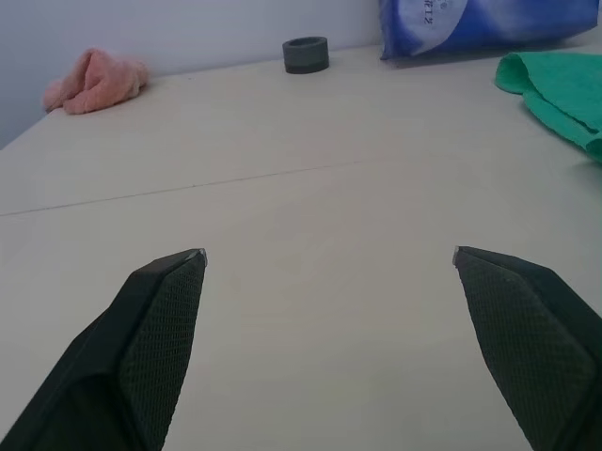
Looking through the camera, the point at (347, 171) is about 0.286 meters away.
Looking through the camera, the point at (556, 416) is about 0.063 meters away.
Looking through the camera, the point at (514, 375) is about 0.074 meters away.
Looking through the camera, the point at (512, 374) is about 0.075 meters away.
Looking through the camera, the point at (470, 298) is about 0.094 meters away.
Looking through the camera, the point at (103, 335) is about 0.061 meters away.
